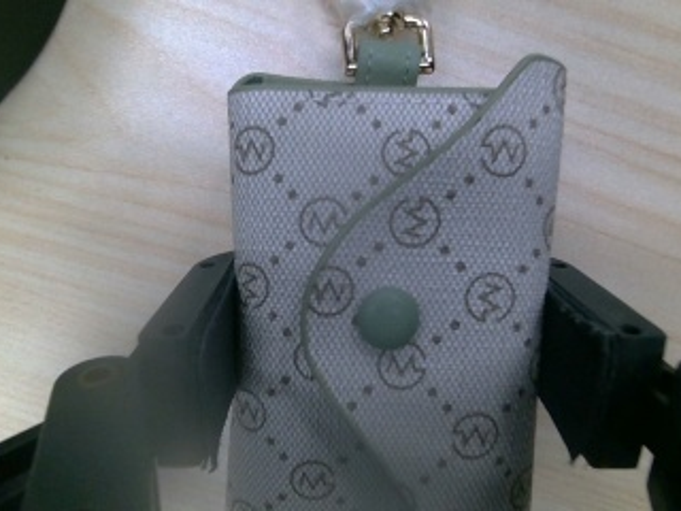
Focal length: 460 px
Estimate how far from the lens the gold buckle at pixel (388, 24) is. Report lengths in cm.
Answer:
8.3cm
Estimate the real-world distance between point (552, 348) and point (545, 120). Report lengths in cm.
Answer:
3.8cm
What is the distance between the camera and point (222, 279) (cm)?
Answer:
8.3cm
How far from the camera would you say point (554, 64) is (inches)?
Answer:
2.8in
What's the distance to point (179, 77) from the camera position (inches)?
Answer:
4.3in
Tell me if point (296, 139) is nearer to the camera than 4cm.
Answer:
no
